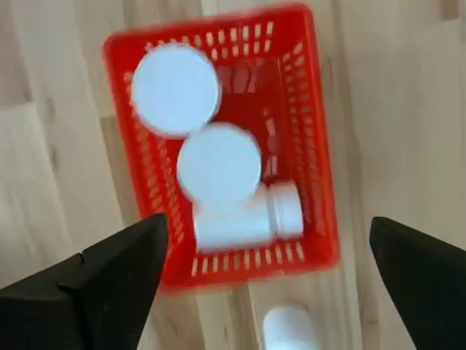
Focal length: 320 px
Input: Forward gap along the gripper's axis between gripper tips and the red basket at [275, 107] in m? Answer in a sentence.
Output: Moving straight along its axis, the tool tip reaches the level of the red basket at [275, 107] after 0.134 meters.
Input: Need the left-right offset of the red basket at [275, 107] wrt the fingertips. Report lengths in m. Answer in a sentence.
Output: The side offset from the fingertips to the red basket at [275, 107] works out to 0.011 meters to the right.
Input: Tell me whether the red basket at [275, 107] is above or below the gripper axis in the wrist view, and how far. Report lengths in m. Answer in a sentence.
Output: In the tool frame, the up-or-down offset from the tool line to the red basket at [275, 107] is 0.026 meters up.
